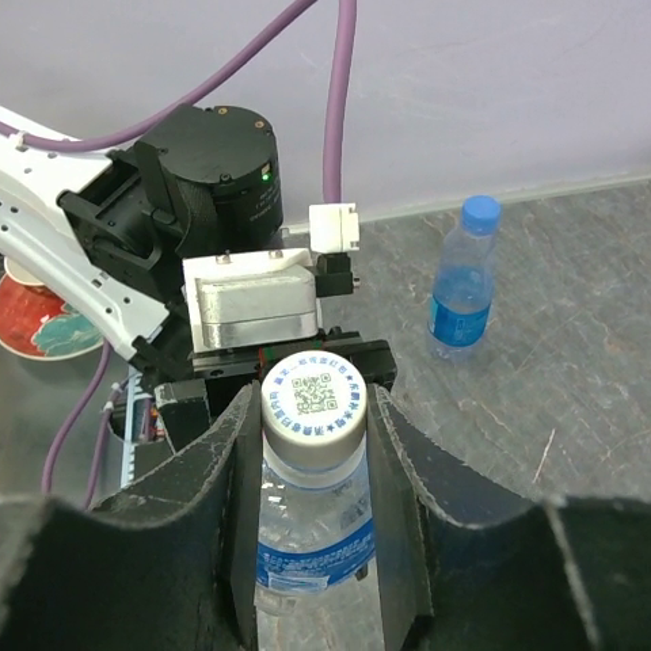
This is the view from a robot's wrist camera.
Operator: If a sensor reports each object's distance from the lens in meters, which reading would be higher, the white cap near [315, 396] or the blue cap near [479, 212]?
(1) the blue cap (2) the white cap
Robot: 1
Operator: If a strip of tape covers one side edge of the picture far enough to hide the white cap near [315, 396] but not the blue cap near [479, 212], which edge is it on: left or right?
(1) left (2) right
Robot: 1
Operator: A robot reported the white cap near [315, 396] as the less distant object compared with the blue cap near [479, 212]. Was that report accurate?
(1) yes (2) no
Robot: 1
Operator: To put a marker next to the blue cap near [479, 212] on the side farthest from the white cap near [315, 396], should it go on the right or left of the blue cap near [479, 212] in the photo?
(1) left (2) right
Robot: 2
